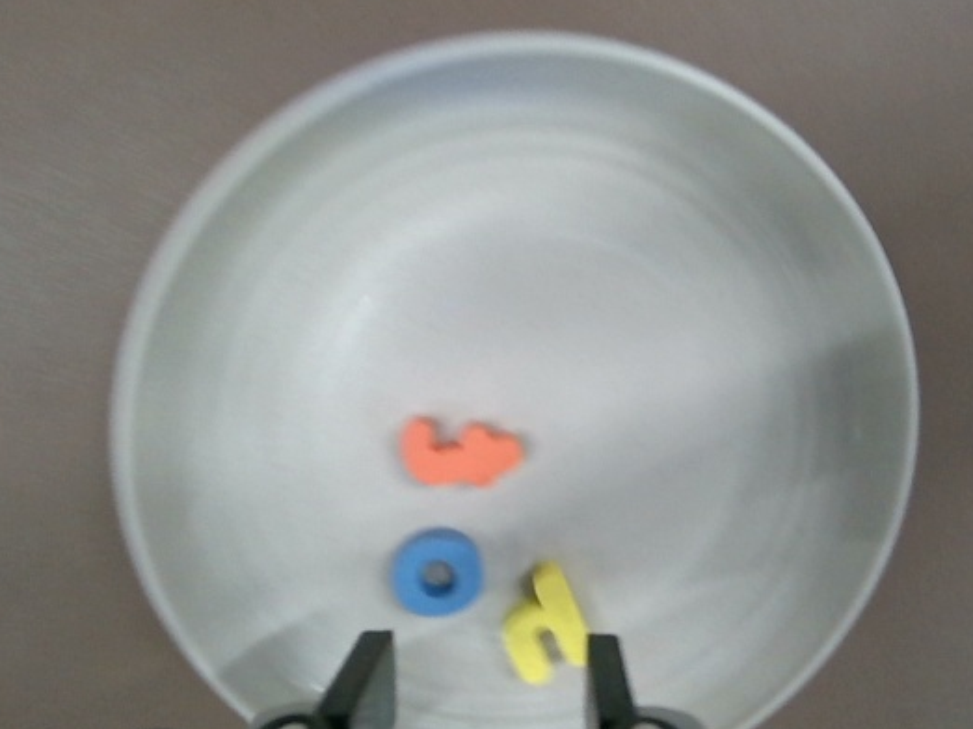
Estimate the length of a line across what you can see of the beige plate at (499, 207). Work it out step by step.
Physical size ≈ 19.7 cm
Edges: (169, 230), (863, 605)
Size in pixels = √((863 - 169)² + (605 - 230)²) = 789 px
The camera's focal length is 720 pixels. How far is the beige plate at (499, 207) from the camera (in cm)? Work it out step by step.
Depth = focal length · physical size / size in pixels = 720 · 19.7 / 789 = 18.0 cm
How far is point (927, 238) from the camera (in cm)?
20.1
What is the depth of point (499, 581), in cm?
20.6
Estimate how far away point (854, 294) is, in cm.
18.2
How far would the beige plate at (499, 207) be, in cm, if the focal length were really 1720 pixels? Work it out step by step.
Depth = focal length · physical size / size in pixels = 1720 · 19.7 / 789 = 42.9 cm
